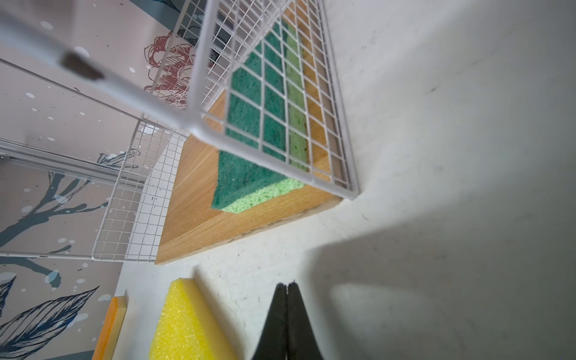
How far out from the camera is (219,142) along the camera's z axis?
0.177ft

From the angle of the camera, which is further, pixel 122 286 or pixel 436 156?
pixel 122 286

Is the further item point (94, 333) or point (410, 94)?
point (94, 333)

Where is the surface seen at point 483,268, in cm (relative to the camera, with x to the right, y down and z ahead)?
(6.0, 2.6, 6.1)

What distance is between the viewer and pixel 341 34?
13.9 cm

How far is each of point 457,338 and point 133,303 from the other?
1.581 feet

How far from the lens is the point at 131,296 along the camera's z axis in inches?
15.60

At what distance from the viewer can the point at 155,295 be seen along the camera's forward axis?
285mm

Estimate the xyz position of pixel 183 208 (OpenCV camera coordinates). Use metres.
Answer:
(-0.127, 0.037, 0.248)

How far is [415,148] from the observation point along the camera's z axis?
85 mm

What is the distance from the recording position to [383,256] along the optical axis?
8.3cm

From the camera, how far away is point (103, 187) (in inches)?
26.71

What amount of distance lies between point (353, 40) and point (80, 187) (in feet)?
2.861

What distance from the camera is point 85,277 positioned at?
572 millimetres

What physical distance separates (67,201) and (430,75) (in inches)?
35.36

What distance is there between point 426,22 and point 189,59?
457mm

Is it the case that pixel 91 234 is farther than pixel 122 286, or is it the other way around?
pixel 91 234
